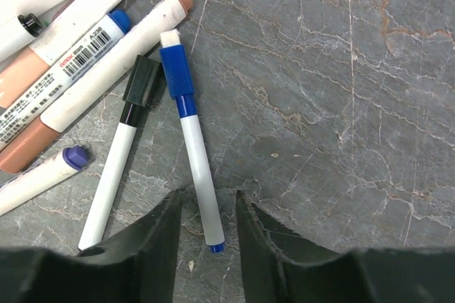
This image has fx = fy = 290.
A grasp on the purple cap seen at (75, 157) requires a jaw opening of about 0.012m.
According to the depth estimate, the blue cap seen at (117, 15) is 0.139m from the camera.
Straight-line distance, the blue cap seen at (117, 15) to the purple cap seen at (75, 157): 0.071m.
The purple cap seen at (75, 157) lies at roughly 0.142m from the camera.
